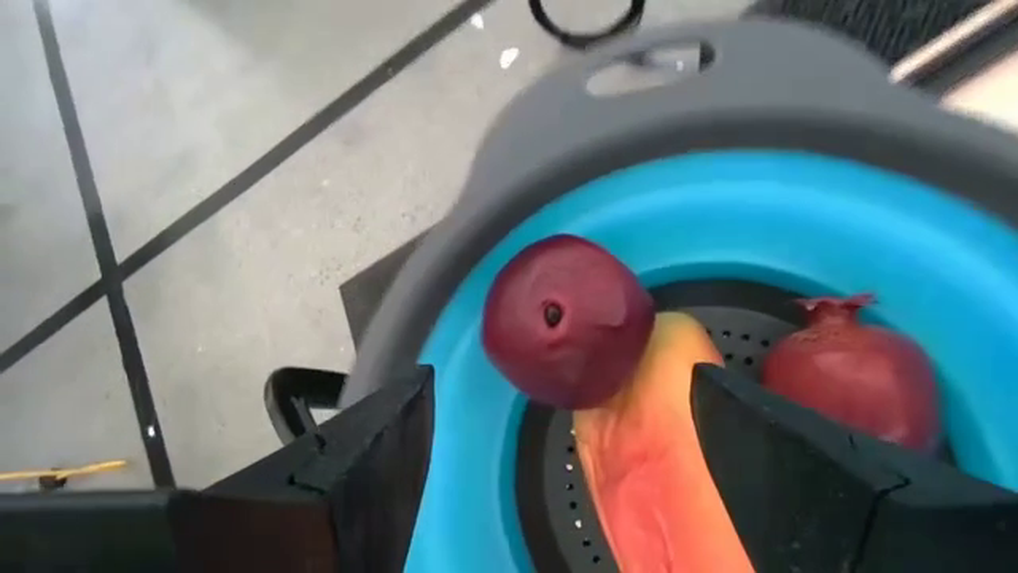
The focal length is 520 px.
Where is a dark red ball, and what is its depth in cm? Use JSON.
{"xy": [567, 319], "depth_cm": 12.3}
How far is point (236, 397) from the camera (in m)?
1.438
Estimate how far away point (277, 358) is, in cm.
142.6
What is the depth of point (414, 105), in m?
1.480
